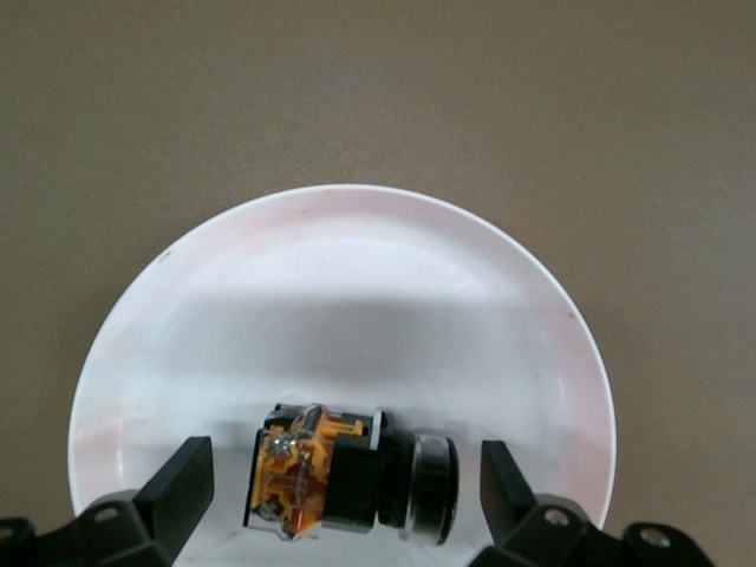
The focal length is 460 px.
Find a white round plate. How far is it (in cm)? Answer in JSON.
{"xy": [366, 298], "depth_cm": 16.8}
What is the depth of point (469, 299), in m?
0.168
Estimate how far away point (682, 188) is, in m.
0.175
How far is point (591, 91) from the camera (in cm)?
17.0
